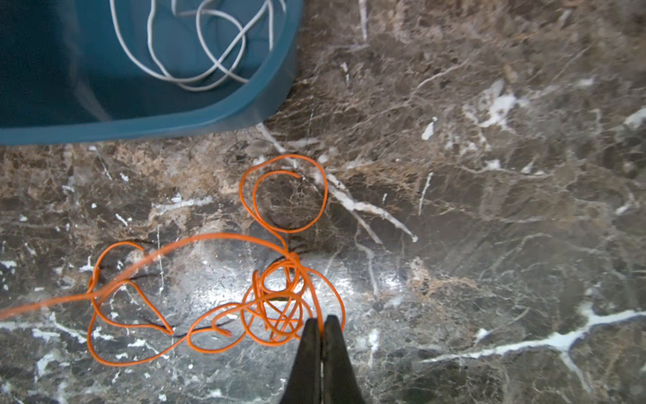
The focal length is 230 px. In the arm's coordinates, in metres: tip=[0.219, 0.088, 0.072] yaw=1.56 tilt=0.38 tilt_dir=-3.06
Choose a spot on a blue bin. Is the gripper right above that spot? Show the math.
Blue bin: at (77, 94)
Going straight down, the gripper lands at: (324, 269)
Error right in the picture: about -0.149 m
Error up in the picture: about 0.107 m
Picture right, in the arm's axes = (cos(yaw), sin(yaw)) = (cos(1.56), sin(1.56)) = (0.011, 1.000)
Picture up, in the arm's axes = (-sin(yaw), cos(yaw)) = (-1.000, 0.011)
Move = error right * picture right + error up * picture up = -0.149 * (0.011, 1.000) + 0.107 * (-1.000, 0.011) = (-0.109, -0.148) m
New position = tip + move = (0.219, 0.088) + (-0.109, -0.148) = (0.110, -0.060) m
Distance to move = sqrt((-0.109)^2 + (-0.148)^2) = 0.184 m
Lined up (within 0.02 m)? 0.184 >= 0.02, so no
